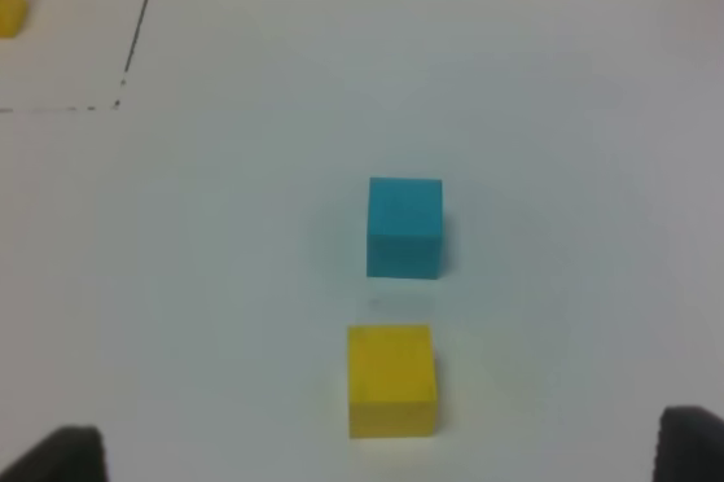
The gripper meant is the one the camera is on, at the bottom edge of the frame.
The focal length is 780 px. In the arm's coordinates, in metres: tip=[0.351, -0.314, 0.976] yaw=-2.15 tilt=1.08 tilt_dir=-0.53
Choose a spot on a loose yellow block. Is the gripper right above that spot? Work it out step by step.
Loose yellow block: at (393, 378)
Where the gripper would land: below the image
Error right in the image ~ 0.001 m
Error up in the image ~ 0.132 m
Image right, in the arm's axes = (cos(yaw), sin(yaw)) = (cos(-2.15), sin(-2.15)) = (-0.547, -0.837)
Image up, in the arm's axes = (-sin(yaw), cos(yaw)) = (0.837, -0.547)
Move = error right * image right + error up * image up = 0.001 * (-0.547, -0.837) + 0.132 * (0.837, -0.547) = (0.110, -0.073) m
Goal = tip + move = (0.351, -0.314) + (0.110, -0.073) = (0.461, -0.387) m
Length of the move = sqrt(0.110**2 + (-0.073)**2) = 0.132 m
Lined up (within 0.02 m)? 0.132 >= 0.02, so no
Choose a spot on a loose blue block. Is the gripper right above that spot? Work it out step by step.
Loose blue block: at (406, 224)
Where the gripper would land: below the image
Error right in the image ~ 0.012 m
Error up in the image ~ 0.222 m
Image right, in the arm's axes = (cos(yaw), sin(yaw)) = (cos(-2.15), sin(-2.15)) = (-0.547, -0.837)
Image up, in the arm's axes = (-sin(yaw), cos(yaw)) = (0.837, -0.547)
Move = error right * image right + error up * image up = 0.012 * (-0.547, -0.837) + 0.222 * (0.837, -0.547) = (0.179, -0.131) m
Goal = tip + move = (0.351, -0.314) + (0.179, -0.131) = (0.530, -0.445) m
Length of the move = sqrt(0.179**2 + (-0.131)**2) = 0.222 m
Lined up (within 0.02 m)? 0.222 >= 0.02, so no
